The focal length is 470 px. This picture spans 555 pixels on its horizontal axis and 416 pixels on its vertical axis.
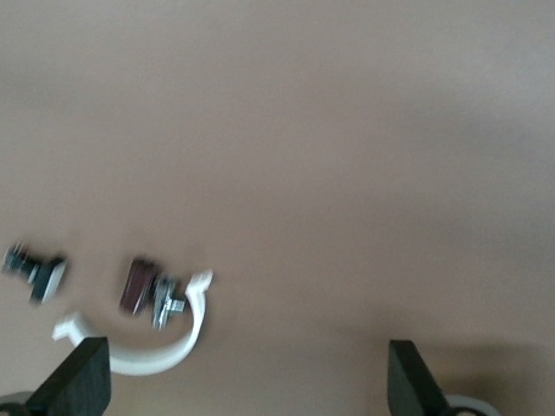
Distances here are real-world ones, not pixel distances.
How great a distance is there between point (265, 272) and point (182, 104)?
20.8 centimetres

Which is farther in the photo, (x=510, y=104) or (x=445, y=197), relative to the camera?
(x=445, y=197)

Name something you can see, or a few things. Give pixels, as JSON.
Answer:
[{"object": "white ring clamp", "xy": [148, 356]}]

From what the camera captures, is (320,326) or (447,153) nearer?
(447,153)

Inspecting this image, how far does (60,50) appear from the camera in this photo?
455 millimetres

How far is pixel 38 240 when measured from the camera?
53.2cm

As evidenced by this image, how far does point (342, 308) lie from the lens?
1.830 feet

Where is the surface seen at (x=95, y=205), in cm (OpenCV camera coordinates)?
(-19.8, -0.3, 51.5)

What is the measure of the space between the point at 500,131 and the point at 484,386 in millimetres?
325

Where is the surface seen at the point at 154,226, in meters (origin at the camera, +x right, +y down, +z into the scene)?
(-0.136, 0.020, 0.523)

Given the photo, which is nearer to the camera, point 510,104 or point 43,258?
point 510,104

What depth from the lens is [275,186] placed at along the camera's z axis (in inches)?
19.84

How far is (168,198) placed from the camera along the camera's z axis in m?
0.51

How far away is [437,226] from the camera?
518 mm

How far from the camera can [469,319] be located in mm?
561

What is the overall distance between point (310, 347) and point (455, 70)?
35.3cm

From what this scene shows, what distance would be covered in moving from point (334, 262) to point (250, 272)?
0.10 meters

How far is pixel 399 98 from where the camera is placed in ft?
1.53
